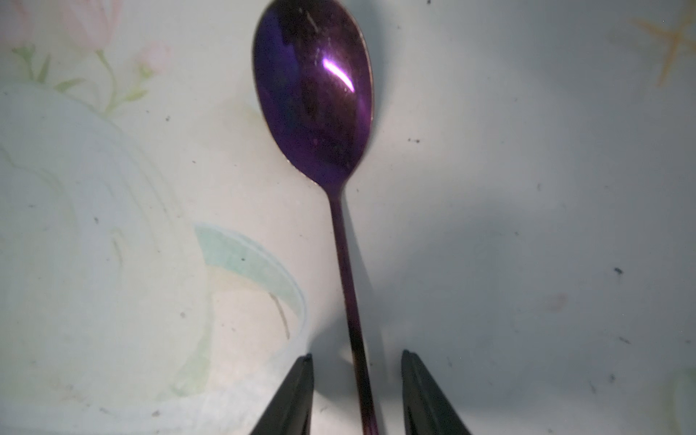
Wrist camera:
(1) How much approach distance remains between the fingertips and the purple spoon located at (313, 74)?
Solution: 3.7 cm.
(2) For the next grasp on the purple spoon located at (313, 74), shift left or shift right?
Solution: Left.
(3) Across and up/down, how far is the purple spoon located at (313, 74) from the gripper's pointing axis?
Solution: 1.3 cm left, then 9.3 cm up.
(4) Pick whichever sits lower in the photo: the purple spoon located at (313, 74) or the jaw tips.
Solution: The jaw tips.
